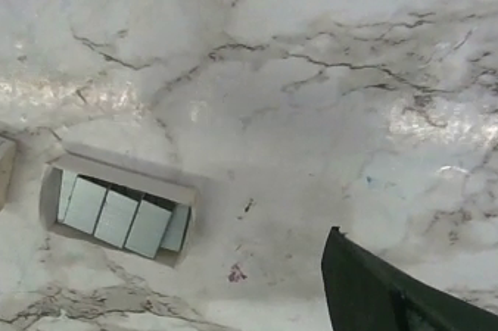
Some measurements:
> Along the approach direction, how far is the spot seen at <120, 214> past the fingertips?
about 4.8 cm
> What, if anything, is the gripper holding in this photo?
Nothing visible
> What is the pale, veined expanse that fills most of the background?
A marble-patterned surface
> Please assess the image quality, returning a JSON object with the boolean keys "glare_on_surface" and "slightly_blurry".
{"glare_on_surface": true, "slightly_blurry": true}
> How far left or right of the fingertips is the spot seen at <120, 214>?
left by 1.6 cm
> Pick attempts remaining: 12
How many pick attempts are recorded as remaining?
12 attempts
> how far is the spot seen at <55, 189> away from the gripper tips
about 8.1 cm
